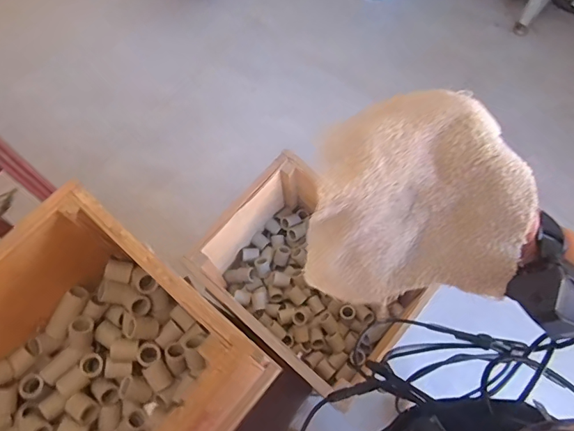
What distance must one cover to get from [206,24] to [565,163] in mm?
1470

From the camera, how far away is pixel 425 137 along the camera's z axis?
28.8 centimetres

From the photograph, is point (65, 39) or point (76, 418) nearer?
point (76, 418)

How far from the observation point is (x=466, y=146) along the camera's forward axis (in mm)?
291

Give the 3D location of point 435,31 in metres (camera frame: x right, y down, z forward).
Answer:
(0.559, -0.688, 1.695)

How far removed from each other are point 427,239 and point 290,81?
4.827 feet

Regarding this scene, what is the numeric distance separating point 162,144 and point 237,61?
1.399 ft

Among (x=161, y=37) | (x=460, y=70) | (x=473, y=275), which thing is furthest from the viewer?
(x=161, y=37)

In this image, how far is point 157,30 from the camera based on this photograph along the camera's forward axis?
1.894 meters

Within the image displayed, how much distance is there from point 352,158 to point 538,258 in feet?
0.506

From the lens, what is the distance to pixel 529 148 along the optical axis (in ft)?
5.534

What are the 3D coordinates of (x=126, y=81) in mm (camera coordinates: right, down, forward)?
(-629, -525, 1834)

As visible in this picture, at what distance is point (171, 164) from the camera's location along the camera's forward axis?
1.672 m

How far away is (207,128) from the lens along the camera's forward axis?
1.702 meters

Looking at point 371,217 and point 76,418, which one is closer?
point 371,217

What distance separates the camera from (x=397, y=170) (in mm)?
289

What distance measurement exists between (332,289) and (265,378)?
1.311 ft

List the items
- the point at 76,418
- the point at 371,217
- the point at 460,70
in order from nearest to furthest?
the point at 371,217 < the point at 76,418 < the point at 460,70

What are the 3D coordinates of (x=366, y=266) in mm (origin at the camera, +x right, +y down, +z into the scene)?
(55, 35, 315)

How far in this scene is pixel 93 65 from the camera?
190.5cm

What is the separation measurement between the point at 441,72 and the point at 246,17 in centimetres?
77.2

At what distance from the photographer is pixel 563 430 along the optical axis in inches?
11.19

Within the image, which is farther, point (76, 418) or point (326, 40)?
point (326, 40)
